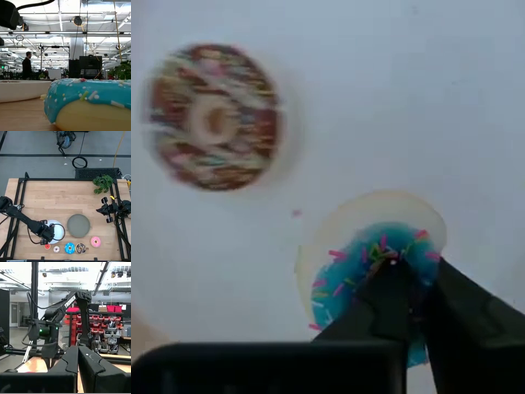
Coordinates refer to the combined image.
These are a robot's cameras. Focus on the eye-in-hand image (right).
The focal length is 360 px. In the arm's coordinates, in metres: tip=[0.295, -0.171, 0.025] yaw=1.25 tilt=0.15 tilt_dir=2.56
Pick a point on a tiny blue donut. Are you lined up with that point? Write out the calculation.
Tiny blue donut: pixel (364, 263)
Spot straight below the gripper: (399, 235)
Error right in the image ≈ -0.014 m
Error up in the image ≈ 0.003 m
Image right, in the arm's axes = (cos(yaw), sin(yaw)) = (cos(1.25), sin(1.25)) = (0.315, 0.949)
Image up, in the arm's axes = (-sin(yaw), cos(yaw)) = (-0.949, 0.315)
Move = error right × image right + error up × image up = -0.014 × (0.315, 0.949) + 0.003 × (-0.949, 0.315) = (-0.007, -0.012) m
Goal = tip + move = (0.295, -0.171) + (-0.007, -0.012) = (0.288, -0.183) m
Length of the move = √((-0.007)² + (-0.012)²) = 0.014 m
Lined up (within 0.02 m)? 0.014 < 0.02, so yes
